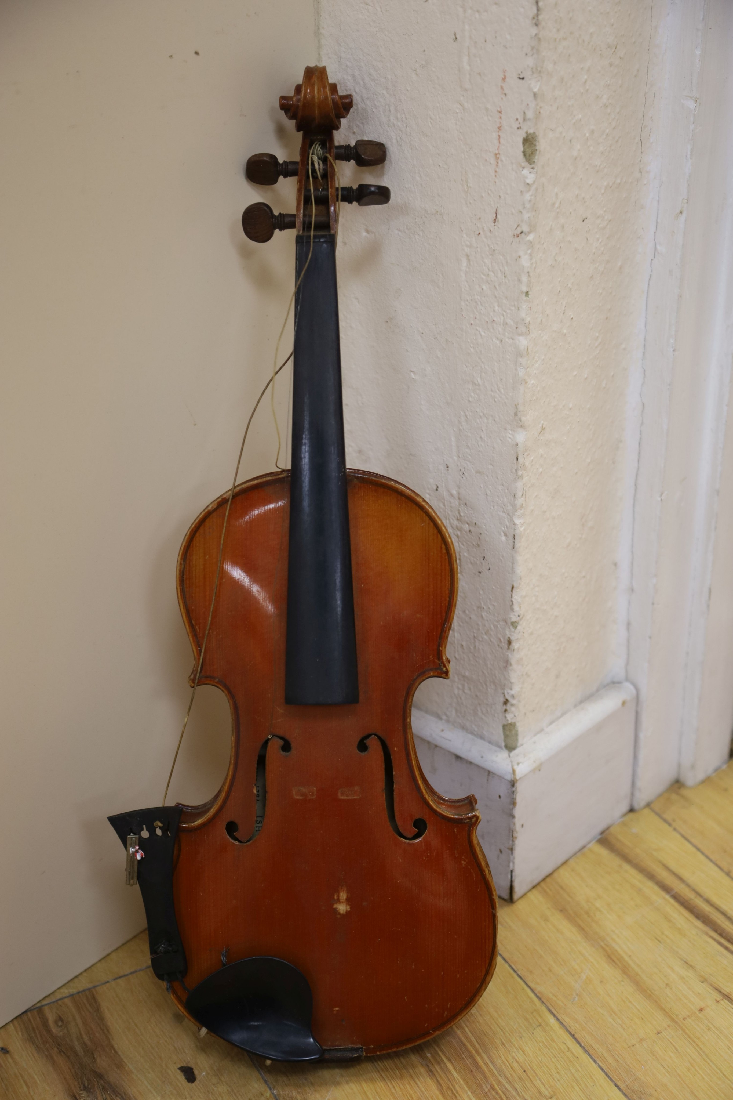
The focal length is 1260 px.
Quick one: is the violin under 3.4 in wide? No.
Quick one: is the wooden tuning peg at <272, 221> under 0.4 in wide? No.
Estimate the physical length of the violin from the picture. Approx. 23.4 in.
